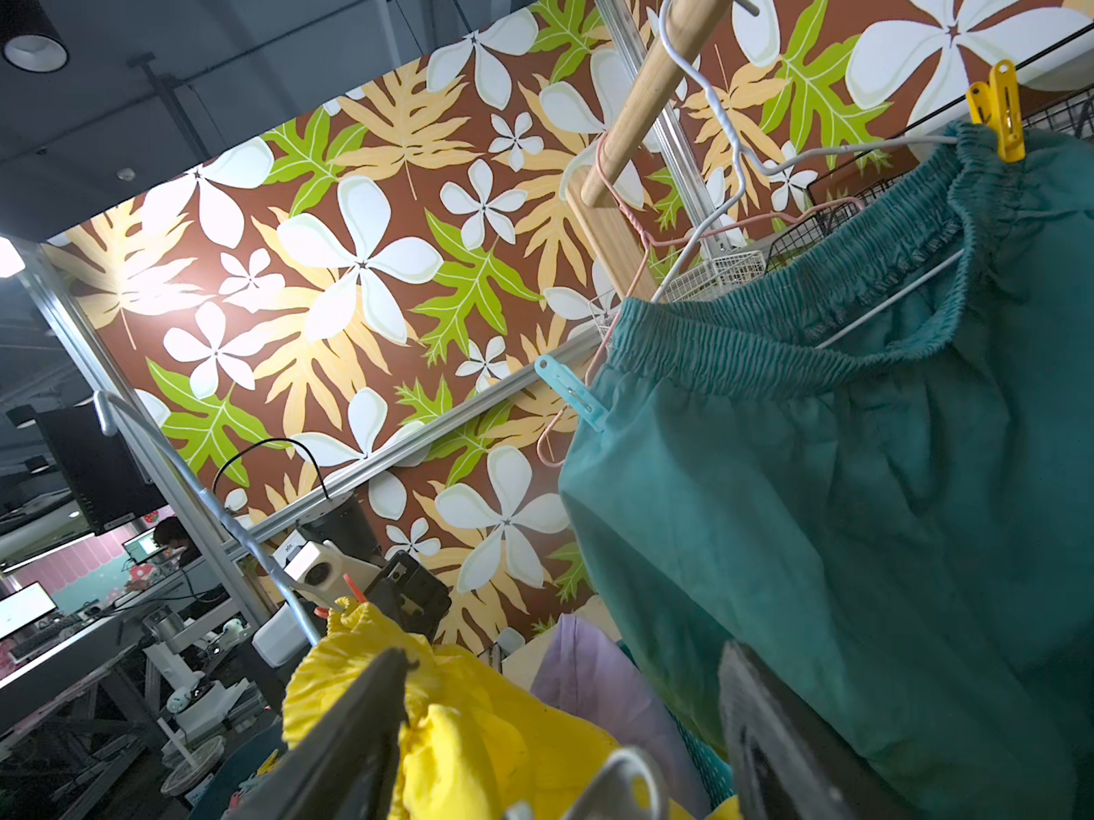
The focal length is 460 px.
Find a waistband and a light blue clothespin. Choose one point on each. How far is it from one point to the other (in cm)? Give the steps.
Waistband: pixel (734, 346), depth ≈ 26.6 cm
Light blue clothespin: pixel (556, 374), depth ≈ 27.4 cm
Difference in the image plane ≈ 10.4 cm
Depth difference = 27.4 − 26.6 = 0.8 cm
Total distance = √(difference in the image plane² + depth difference²) = √(10.4² + 0.8²) = 10.4 cm
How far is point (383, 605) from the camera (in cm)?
39.0
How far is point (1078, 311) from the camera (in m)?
0.273
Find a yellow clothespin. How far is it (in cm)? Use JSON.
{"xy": [994, 98], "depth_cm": 28.1}
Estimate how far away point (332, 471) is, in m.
0.805
